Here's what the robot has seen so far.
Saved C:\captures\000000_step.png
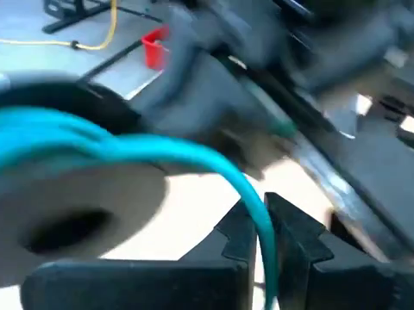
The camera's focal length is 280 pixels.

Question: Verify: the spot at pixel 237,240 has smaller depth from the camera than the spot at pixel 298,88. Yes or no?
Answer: Yes.

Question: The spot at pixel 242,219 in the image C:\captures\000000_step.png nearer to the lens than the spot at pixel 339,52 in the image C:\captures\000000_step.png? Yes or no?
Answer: Yes.

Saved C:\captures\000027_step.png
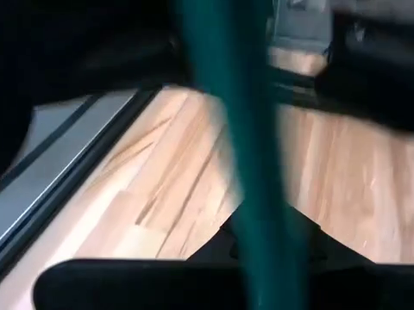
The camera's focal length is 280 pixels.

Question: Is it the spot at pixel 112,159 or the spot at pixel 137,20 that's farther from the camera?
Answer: spot at pixel 112,159

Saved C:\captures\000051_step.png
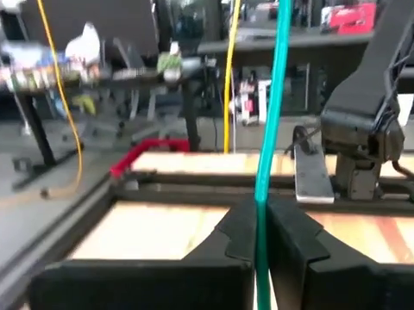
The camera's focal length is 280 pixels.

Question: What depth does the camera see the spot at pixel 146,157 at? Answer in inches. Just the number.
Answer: 23.7

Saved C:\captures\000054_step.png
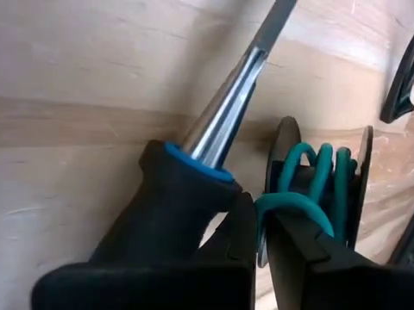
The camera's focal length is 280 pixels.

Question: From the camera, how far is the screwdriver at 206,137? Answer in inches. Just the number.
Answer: 3.2

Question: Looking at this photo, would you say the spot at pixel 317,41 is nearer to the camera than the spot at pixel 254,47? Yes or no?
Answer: No.

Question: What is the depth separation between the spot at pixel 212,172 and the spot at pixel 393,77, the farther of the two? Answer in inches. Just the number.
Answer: 3.7

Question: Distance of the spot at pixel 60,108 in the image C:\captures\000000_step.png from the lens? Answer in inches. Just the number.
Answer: 3.6

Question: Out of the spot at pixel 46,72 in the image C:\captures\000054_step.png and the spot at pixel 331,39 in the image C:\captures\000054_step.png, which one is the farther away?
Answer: spot at pixel 331,39 in the image C:\captures\000054_step.png

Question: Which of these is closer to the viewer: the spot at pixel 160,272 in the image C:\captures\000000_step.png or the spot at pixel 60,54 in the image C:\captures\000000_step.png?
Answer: spot at pixel 160,272 in the image C:\captures\000000_step.png

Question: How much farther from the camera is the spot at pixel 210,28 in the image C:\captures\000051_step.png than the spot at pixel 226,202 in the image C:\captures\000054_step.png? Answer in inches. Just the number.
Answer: 28.5

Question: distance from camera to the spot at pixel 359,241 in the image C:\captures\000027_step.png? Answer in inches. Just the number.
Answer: 11.3

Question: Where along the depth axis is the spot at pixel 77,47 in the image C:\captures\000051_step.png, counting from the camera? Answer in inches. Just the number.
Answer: 113.0

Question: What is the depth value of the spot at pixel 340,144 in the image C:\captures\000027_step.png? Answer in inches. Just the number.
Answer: 15.1

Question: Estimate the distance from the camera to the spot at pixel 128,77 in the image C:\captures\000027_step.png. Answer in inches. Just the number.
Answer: 3.3

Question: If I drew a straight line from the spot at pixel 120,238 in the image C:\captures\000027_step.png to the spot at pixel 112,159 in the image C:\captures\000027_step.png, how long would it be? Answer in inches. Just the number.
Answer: 5.1

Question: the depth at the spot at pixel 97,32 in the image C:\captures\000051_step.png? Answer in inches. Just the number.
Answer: 124.8

